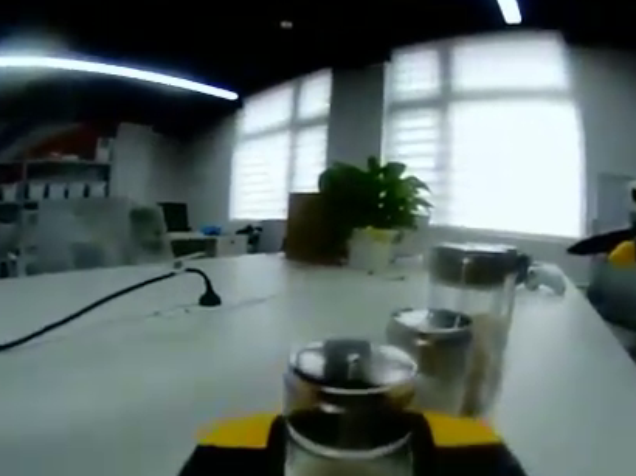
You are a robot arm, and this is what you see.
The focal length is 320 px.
breadth of the potted plant located at (376, 200)	0.321 m.
front-most of the shiny metal lid located at (475, 265), the potted plant located at (376, 200)	The shiny metal lid.
